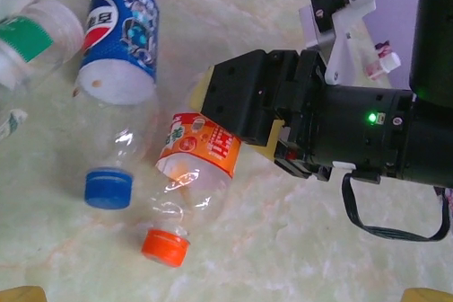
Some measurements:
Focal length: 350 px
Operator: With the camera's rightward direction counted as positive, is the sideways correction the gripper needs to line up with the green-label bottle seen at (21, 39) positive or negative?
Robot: negative
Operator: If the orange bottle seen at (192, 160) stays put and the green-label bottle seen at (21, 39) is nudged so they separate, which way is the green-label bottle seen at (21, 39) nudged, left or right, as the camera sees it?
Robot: left
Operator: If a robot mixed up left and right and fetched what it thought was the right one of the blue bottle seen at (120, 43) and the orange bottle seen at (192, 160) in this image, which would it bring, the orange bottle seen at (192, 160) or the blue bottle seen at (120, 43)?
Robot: the blue bottle
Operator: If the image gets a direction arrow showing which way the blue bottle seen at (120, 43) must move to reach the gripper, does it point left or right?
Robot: right
